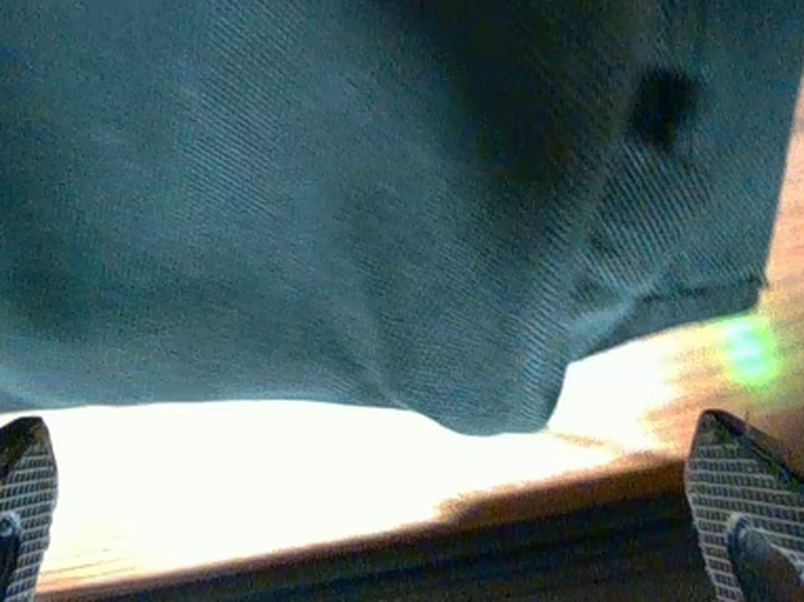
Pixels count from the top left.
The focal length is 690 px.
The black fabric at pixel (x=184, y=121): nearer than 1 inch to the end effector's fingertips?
No.
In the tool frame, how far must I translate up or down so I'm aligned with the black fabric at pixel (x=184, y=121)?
44 mm up.
